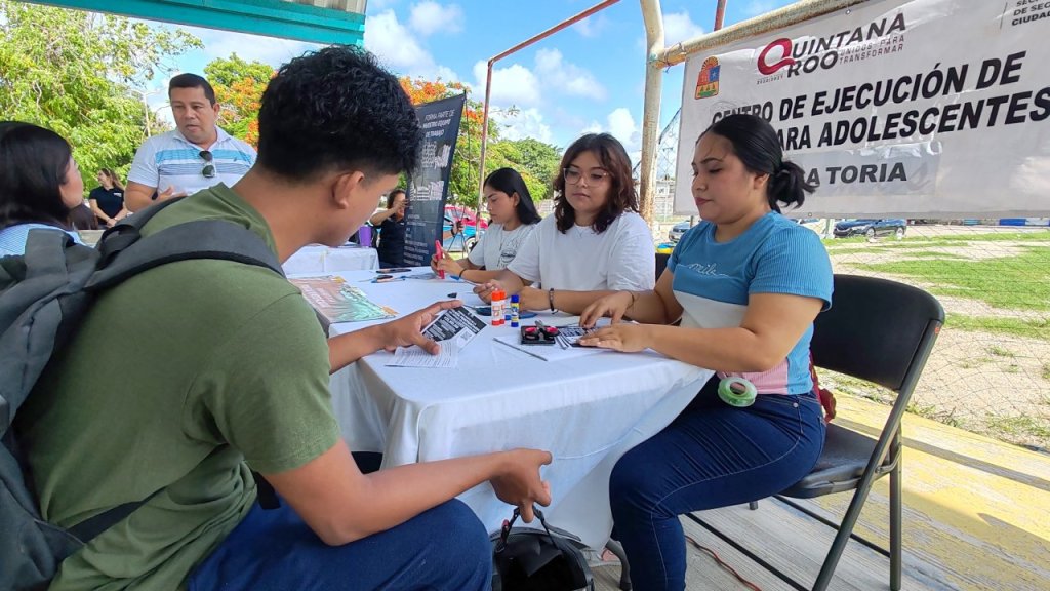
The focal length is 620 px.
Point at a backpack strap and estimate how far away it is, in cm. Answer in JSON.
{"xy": [180, 249], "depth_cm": 67.7}
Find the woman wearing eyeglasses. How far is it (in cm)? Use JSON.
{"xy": [583, 235], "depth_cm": 185.4}
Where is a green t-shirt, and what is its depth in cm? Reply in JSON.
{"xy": [178, 409], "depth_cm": 65.4}
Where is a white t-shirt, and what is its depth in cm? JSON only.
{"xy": [589, 257], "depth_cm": 182.7}
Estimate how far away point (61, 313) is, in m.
0.66
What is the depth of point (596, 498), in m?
1.21
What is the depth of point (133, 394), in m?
0.66
